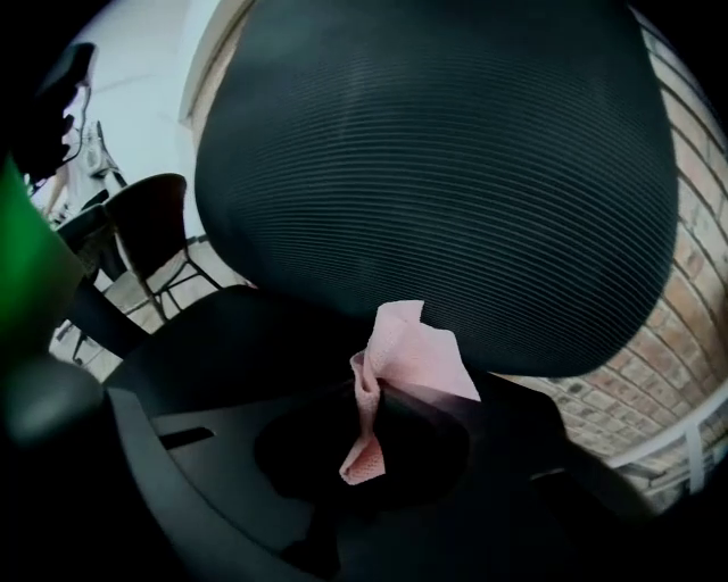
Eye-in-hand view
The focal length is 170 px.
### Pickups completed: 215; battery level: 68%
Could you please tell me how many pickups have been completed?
215 pickups have been completed.

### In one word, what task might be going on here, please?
Tidying

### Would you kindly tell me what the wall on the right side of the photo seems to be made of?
It seems to be made of bricks.

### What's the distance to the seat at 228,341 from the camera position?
approximately 0.157 m

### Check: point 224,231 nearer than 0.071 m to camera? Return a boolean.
false

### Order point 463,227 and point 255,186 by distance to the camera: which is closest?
point 463,227

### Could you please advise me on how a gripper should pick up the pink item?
Pinch a raised fold gently and lift it slowly, since it looks soft and light.

